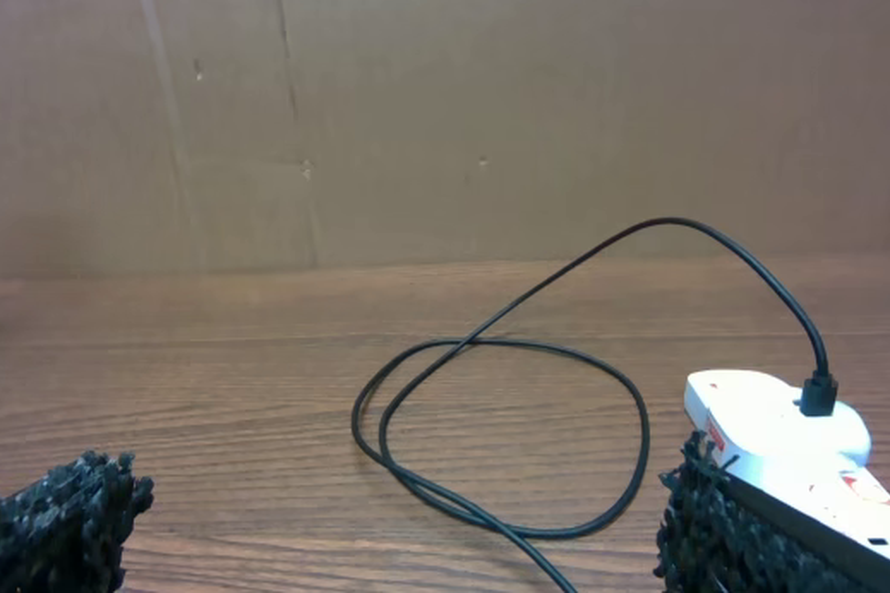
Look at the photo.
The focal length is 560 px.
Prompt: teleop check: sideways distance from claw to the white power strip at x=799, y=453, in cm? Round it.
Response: right 19

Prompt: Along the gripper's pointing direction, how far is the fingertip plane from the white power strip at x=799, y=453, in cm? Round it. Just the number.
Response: 14

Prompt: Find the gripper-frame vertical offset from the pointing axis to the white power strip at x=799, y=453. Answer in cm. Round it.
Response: down 12

